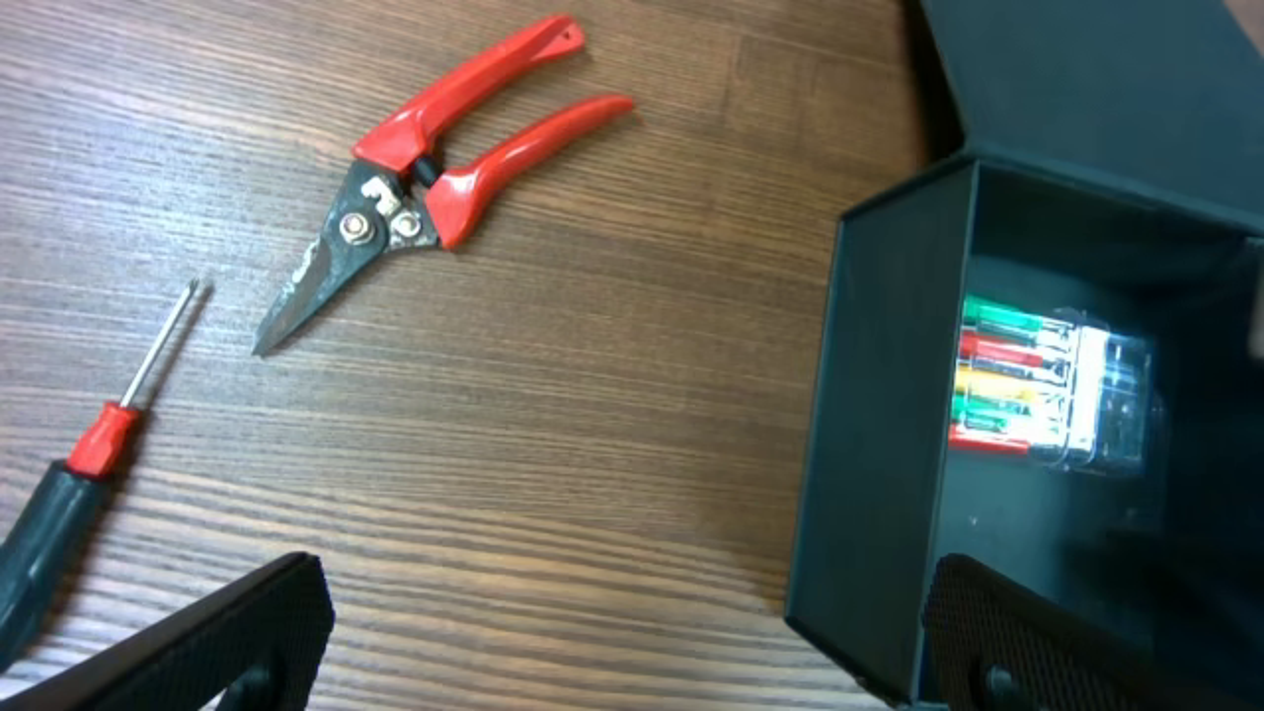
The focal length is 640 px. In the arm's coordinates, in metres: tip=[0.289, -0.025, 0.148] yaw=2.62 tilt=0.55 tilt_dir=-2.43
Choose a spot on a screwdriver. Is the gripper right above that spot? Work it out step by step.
Screwdriver: pixel (60, 514)
Spot straight below the gripper: (547, 463)
Gap right in the image: about -0.160 m
Gap up in the image: about -0.014 m
Image right, in the arm's axes = (cos(yaw), sin(yaw)) = (cos(2.62), sin(2.62)) = (-0.867, 0.498)
Image up, in the arm's axes = (-sin(yaw), cos(yaw)) = (-0.498, -0.867)
Move = gap right * image right + gap up * image up = -0.160 * (-0.867, 0.498) + (-0.014) * (-0.498, -0.867) = (0.146, -0.068) m
New position = tip + move = (0.289, -0.025) + (0.146, -0.068) = (0.435, -0.093) m
Distance to move = sqrt(0.146^2 + (-0.068)^2) = 0.161 m
Lined up (within 0.02 m)? 0.161 >= 0.02, so no
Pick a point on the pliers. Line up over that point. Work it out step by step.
Pliers: pixel (409, 206)
Spot straight below the gripper: (547, 463)
Gap right in the image: about -0.054 m
Gap up in the image: about 0.097 m
Image right, in the arm's axes = (cos(yaw), sin(yaw)) = (cos(2.62), sin(2.62)) = (-0.867, 0.498)
Image up, in the arm's axes = (-sin(yaw), cos(yaw)) = (-0.498, -0.867)
Move = gap right * image right + gap up * image up = -0.054 * (-0.867, 0.498) + 0.097 * (-0.498, -0.867) = (-0.001, -0.111) m
New position = tip + move = (0.289, -0.025) + (-0.001, -0.111) = (0.288, -0.136) m
Distance to move = sqrt((-0.001)^2 + (-0.111)^2) = 0.111 m
Lined up before moving (within 0.02 m)? 0.111 >= 0.02, so no
